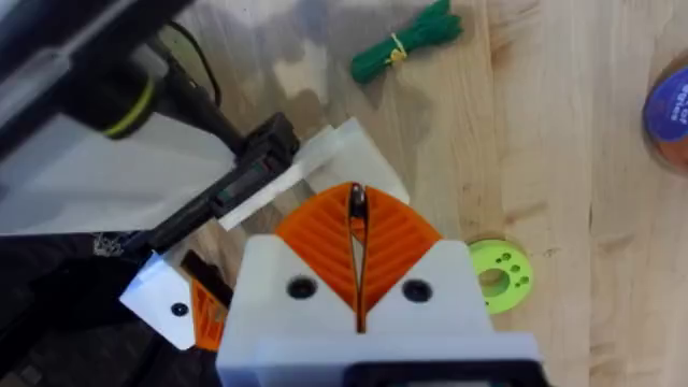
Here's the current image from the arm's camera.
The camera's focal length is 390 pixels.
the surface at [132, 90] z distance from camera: 90 millimeters.
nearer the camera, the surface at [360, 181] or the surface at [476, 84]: The surface at [360, 181].
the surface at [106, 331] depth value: 1586 millimeters.
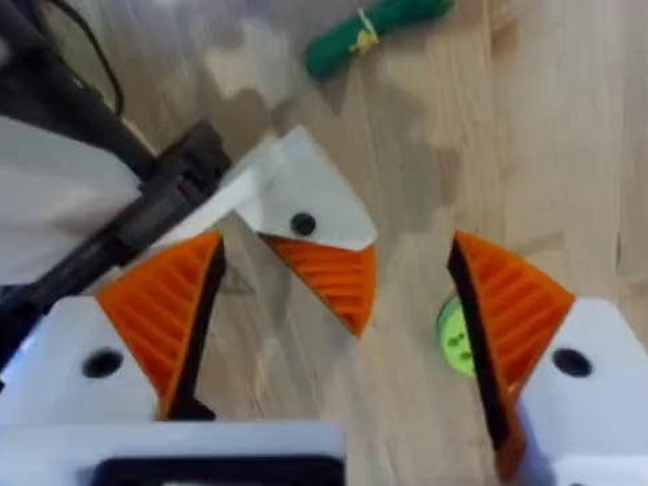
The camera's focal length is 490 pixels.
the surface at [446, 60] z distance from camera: 347 millimeters.
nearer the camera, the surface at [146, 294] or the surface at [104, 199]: The surface at [146, 294].
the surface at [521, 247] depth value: 412 millimeters.
